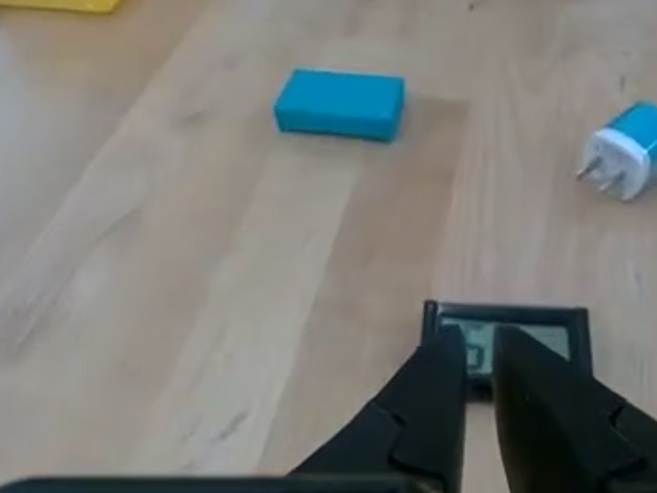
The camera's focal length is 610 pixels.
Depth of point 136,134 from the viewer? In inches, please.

About 13.6 inches

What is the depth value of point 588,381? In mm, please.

About 78 millimetres

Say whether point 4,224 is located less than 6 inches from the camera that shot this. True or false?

False

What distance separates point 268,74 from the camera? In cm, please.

About 36.1 centimetres

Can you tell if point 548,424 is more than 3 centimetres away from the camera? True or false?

True

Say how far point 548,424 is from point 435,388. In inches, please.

About 0.6 inches

